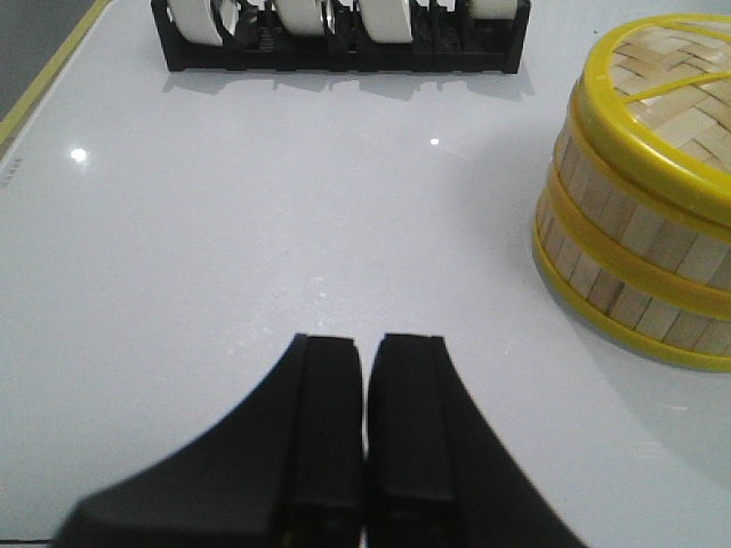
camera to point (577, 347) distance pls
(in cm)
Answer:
39.3 cm
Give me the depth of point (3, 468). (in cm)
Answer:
33.4 cm
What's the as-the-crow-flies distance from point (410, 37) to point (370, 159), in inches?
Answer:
6.9 in
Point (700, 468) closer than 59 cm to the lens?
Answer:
yes
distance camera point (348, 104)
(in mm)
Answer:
605 mm
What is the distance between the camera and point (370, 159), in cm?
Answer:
54.1 cm
